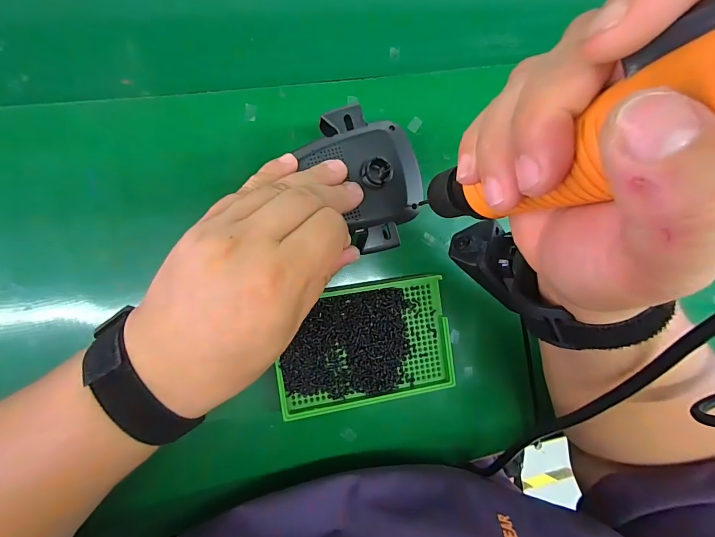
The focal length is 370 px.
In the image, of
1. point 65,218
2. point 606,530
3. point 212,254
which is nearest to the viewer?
point 212,254

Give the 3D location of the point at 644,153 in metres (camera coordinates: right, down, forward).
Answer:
(0.065, -0.026, 0.084)

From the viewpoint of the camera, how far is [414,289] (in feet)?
0.99

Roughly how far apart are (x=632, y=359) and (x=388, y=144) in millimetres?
184

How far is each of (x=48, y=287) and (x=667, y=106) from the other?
0.35m

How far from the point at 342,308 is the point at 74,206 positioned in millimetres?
212

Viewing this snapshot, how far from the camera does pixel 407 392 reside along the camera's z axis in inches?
11.75

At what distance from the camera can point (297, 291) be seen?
0.576 feet

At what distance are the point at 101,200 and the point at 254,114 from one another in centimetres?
13.2

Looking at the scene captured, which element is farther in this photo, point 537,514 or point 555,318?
point 537,514

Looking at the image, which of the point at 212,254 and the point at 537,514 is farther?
the point at 537,514

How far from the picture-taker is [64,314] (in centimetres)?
27.5

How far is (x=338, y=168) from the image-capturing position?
0.756ft

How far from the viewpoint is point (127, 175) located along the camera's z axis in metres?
0.28

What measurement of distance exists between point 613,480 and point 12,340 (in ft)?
1.41

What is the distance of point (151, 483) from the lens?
0.27m

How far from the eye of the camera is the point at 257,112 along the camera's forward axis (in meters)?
0.29

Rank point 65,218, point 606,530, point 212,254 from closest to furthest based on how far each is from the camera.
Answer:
point 212,254 → point 606,530 → point 65,218

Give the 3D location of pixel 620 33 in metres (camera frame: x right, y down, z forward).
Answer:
(0.063, -0.057, 0.089)

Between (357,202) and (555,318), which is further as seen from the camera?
(357,202)

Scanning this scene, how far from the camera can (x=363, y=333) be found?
0.29 meters

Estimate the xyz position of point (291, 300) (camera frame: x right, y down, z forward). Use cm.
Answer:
(-3.1, 1.5, 17.5)

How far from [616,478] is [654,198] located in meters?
0.24
